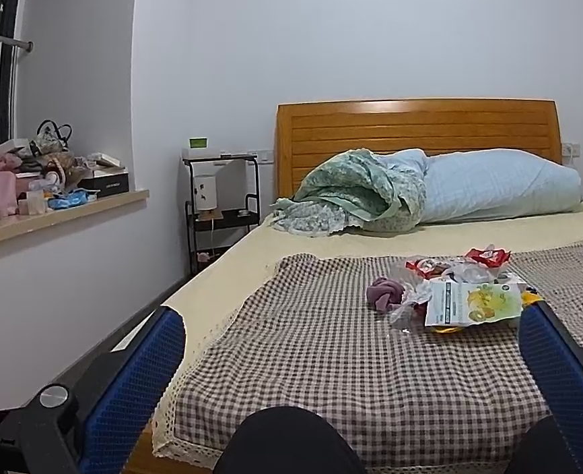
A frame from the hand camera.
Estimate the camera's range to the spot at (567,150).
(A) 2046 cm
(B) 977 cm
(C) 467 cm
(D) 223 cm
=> D
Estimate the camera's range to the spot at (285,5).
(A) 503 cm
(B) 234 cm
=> B
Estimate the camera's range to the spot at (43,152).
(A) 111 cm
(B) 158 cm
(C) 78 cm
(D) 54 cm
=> B
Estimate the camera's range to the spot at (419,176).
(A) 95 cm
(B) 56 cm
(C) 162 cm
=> C
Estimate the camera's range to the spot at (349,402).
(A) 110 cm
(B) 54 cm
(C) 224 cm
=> B
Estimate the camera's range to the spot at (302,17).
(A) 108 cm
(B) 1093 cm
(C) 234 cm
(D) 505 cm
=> C
